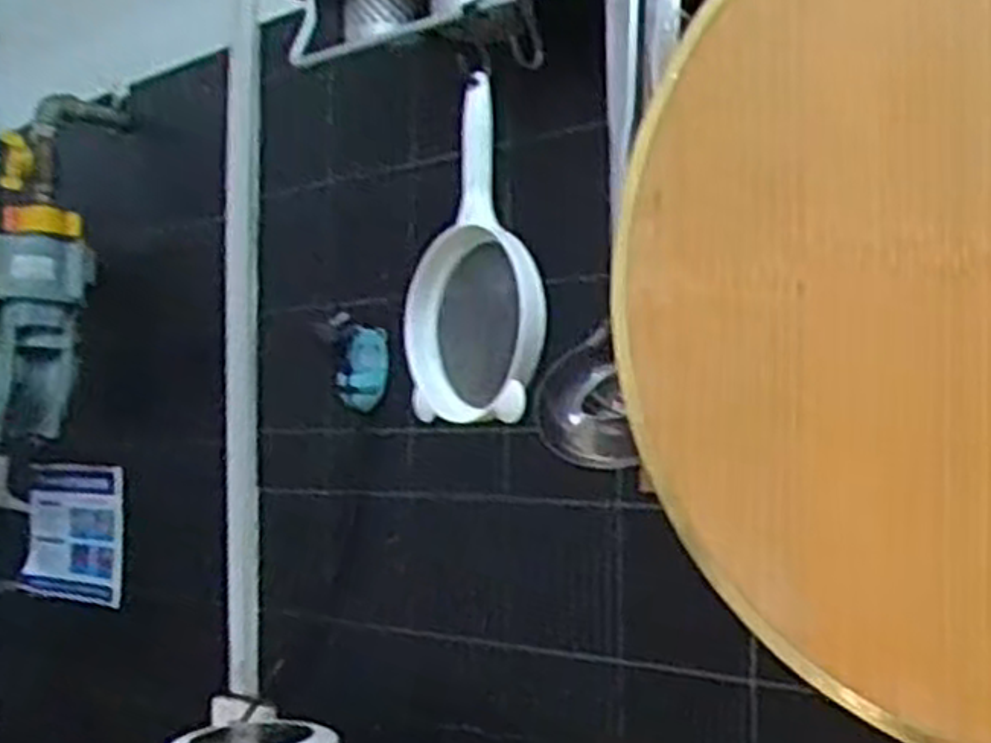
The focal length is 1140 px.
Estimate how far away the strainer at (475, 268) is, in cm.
71.8
